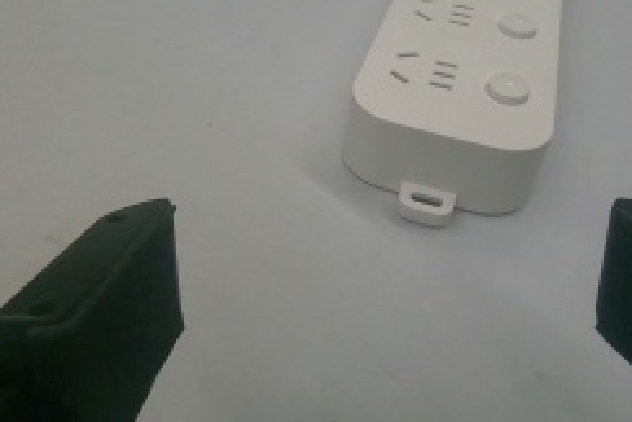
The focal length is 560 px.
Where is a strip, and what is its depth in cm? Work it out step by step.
Pixel: (464, 53)
Edge pixels: (377, 38), (558, 71)
Apparent size = √((558 − 377)² + (71 − 38)²) = 184 px
Real size ≈ 6.4 cm
Distance from the camera = focal length × real size ÷ apparent size = 560 × 6.4 ÷ 184 = 19.5 cm
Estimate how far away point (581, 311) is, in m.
0.169
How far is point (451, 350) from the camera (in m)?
0.159
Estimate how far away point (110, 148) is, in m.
0.203
